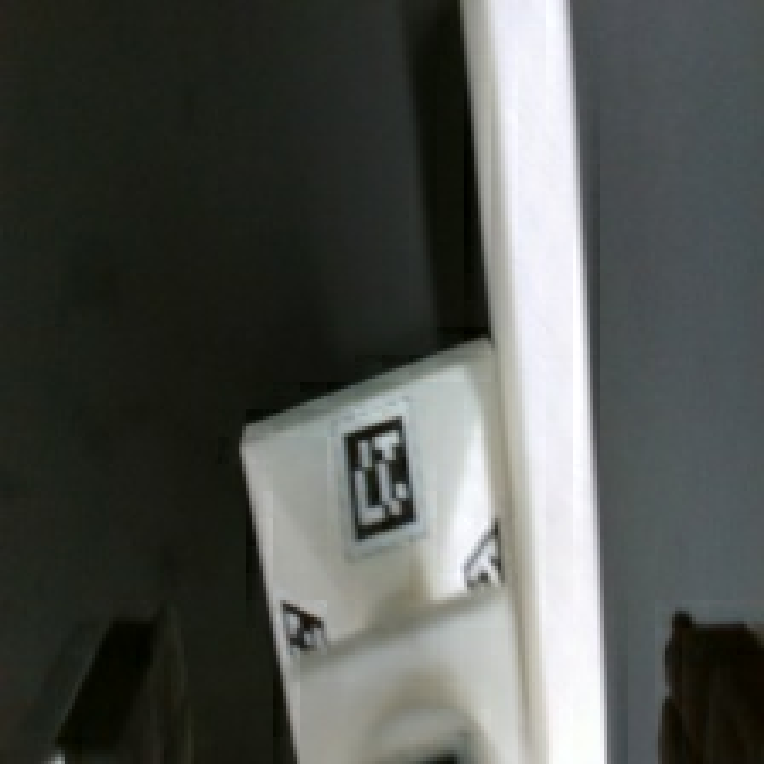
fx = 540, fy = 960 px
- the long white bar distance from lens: 13.9 cm
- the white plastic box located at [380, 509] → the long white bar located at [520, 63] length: 8.4 cm
